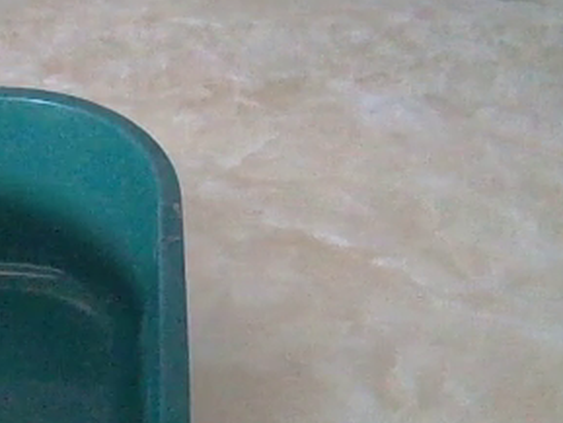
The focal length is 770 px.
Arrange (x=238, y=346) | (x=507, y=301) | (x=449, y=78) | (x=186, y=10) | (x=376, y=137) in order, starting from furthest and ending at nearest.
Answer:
(x=186, y=10), (x=449, y=78), (x=376, y=137), (x=507, y=301), (x=238, y=346)

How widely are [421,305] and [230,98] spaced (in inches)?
5.33

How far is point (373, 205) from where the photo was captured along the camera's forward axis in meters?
0.298

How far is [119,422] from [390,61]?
0.243 metres

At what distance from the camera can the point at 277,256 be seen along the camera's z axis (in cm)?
26.9

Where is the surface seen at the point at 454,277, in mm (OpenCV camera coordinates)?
(58, 23, 272)

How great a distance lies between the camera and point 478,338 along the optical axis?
0.825 ft

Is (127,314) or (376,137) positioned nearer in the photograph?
(127,314)

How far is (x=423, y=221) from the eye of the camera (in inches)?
11.58

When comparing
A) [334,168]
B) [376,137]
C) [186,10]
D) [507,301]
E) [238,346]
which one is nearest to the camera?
[238,346]

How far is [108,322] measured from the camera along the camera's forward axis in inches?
8.87

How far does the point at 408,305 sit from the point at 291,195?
2.54 inches

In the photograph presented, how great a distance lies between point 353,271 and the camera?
0.268 metres

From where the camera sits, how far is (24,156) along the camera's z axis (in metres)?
0.219

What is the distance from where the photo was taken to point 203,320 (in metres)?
0.242

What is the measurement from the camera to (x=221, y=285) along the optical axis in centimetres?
25.4

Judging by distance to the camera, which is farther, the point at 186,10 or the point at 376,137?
the point at 186,10

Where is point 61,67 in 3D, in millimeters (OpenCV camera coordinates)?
(-102, -67, 351)

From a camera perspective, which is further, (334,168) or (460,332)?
(334,168)

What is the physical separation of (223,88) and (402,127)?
0.079 meters

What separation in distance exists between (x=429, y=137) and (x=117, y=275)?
165 mm

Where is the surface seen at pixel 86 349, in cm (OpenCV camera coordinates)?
(-5.7, 4.1, 21.9)

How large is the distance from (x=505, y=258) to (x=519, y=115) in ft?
0.322
